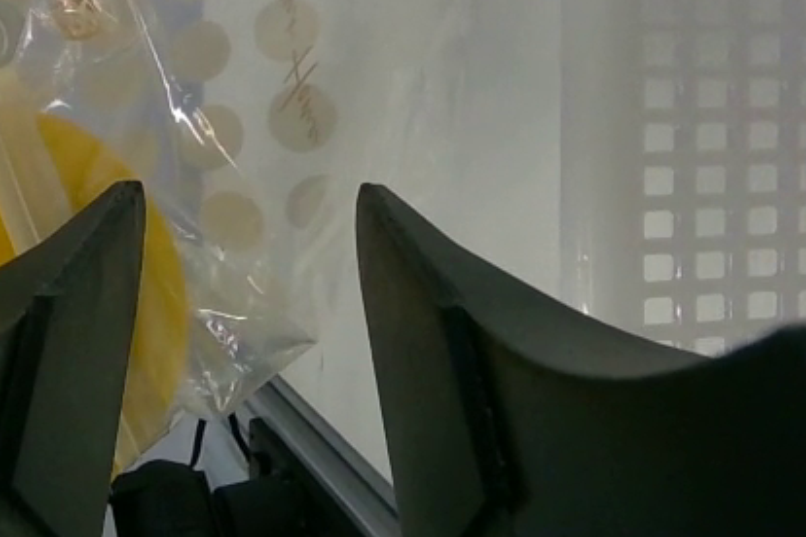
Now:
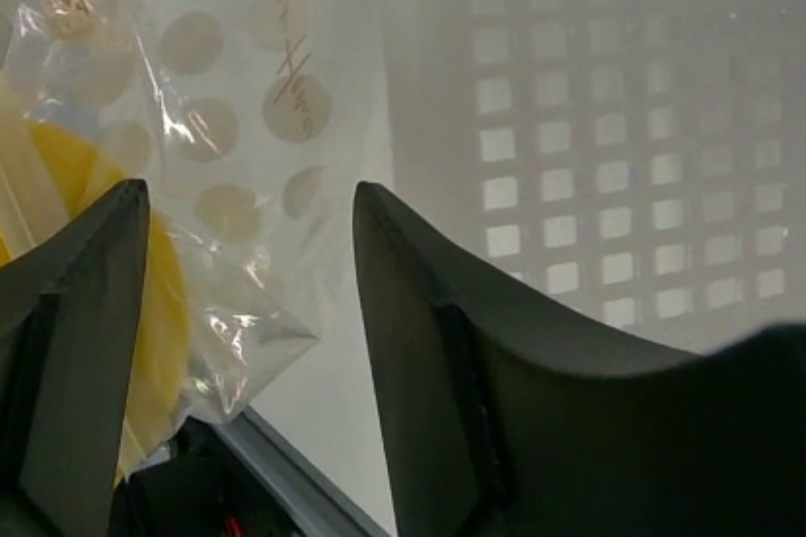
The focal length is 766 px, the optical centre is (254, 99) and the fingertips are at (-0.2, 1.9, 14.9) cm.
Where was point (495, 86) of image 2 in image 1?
[660, 86]
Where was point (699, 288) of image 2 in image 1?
out of view
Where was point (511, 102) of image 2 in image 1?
[673, 101]
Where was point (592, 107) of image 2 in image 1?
[748, 113]
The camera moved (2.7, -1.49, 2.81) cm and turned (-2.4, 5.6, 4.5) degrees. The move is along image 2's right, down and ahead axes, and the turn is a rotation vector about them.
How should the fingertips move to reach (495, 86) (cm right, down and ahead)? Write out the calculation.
Same point in image 1: (660, 86)
Lens distortion: small
Without the rotation = (660, 86) rotated by (2.4, -5.6, -4.5) degrees = (566, 28)
Disparity in x = 566 - 495 = 71 px
Pixels from centre = 566 - 254 = 312 px
Depth = (focal length * move right - pixels from centre * move ahead) / disparity = (766 * 2.7 - 312 * 2.81) / 71 = (2068.2 - 876.72) / 71 = 1191.48 / 71 = 16.8 cm
Right of the camera = (x - centre x) * depth / focal length = (495 - 254) * 16.8 / 766 = 5.3 cm
Down from the camera = (y - centre y) * depth / focal length = (86 - 99) * 16.8 / 766 = -0.3 cm
Offset = (right, down, depth) - fingertips = (5.3, -0.3, 16.8) - (-0.2, 1.9, 14.9) = (5.5, -2.2, 1.9) cm
Between the fingers? no
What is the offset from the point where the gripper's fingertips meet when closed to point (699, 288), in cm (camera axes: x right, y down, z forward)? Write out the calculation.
Same point in image 1: out of view, so can't triangulate
Estimated depth: about 17.5 cm
Right of the camera: about 10.3 cm
Down from the camera: about 4.4 cm
Offset = (right, down, depth) - fingertips = (10.3, 4.4, 17.5) - (-0.2, 1.9, 14.9) = (10.5, 2.5, 2.6) cm
Between the fingers? no
